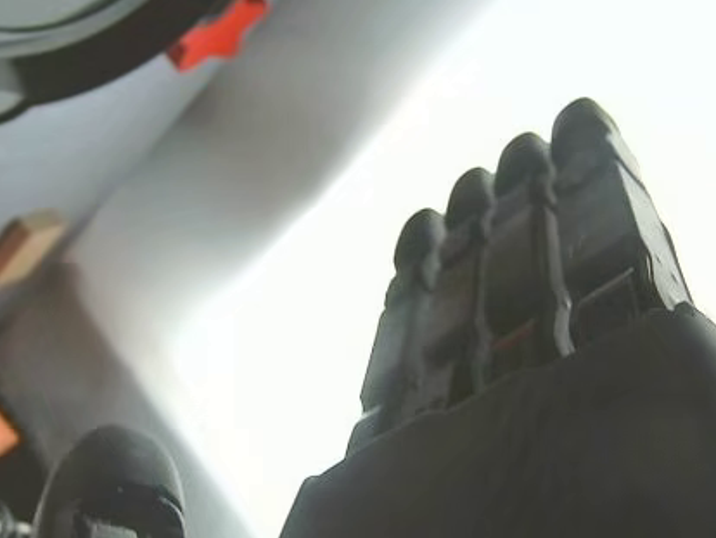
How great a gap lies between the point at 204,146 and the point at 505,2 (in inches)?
8.85

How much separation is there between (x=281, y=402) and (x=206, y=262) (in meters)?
0.129

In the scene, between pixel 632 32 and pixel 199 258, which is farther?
pixel 199 258

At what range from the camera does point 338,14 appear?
14.49 inches

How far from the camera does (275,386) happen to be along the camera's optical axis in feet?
1.552

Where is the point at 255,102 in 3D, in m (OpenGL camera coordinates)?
(-0.069, 0.112, -0.407)

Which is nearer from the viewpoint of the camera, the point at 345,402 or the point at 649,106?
the point at 649,106

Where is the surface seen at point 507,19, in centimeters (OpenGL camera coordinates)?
(8.8, 14.5, -33.9)

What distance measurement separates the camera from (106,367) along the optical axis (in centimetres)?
51.6

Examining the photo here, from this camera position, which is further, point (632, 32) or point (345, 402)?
point (345, 402)

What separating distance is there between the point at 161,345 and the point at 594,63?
1.273 ft

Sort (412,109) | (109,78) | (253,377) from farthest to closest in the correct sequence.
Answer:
(253,377), (412,109), (109,78)

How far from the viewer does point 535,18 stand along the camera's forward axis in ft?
1.097

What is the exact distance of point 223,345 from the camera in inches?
18.74

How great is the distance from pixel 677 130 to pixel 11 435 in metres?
0.504

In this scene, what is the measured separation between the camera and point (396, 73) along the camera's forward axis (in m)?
0.369

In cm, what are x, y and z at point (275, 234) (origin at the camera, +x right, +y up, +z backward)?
(-6.0, 2.5, -43.6)

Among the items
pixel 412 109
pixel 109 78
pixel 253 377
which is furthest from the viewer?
pixel 253 377

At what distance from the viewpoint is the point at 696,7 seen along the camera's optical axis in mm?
307

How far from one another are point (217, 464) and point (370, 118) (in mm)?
327

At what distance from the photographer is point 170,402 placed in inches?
19.95

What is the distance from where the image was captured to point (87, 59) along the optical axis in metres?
0.283

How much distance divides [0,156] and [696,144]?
38.9 centimetres
